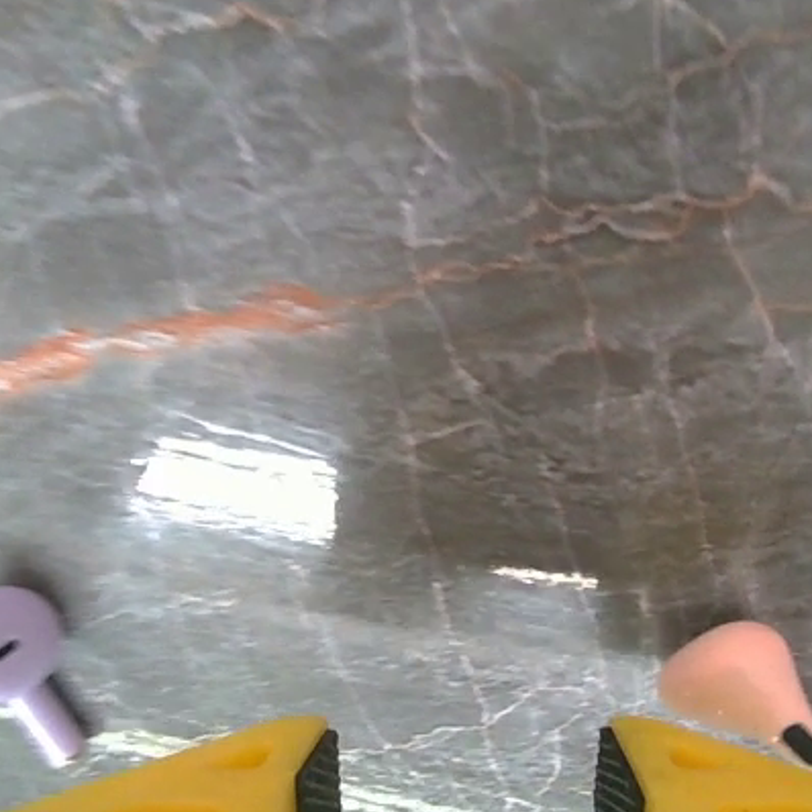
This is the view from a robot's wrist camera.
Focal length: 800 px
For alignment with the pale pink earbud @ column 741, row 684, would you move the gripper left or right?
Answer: right
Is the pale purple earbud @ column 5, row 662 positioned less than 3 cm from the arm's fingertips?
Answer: No.
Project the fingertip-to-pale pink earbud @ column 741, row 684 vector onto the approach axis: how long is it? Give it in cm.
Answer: 0.7
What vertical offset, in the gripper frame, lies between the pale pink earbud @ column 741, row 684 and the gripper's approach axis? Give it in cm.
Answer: up: 0.4
